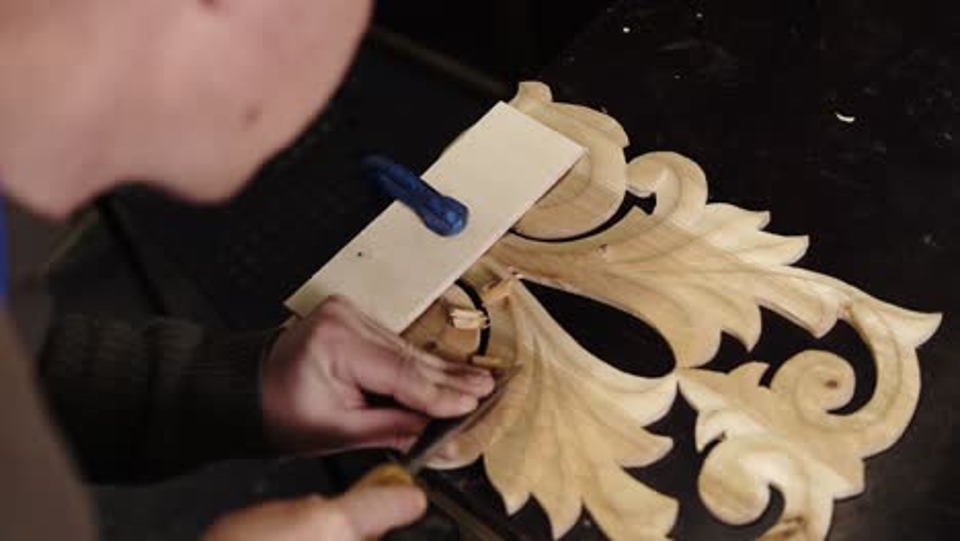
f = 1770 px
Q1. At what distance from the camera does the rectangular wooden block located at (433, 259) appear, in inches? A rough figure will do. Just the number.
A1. 48

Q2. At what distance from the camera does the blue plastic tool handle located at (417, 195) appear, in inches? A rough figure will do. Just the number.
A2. 49

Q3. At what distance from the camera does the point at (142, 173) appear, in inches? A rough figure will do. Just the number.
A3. 35

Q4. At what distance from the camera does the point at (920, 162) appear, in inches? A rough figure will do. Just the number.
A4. 49

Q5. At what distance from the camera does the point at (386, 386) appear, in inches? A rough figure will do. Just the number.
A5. 45

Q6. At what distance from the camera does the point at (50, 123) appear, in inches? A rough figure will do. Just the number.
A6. 33

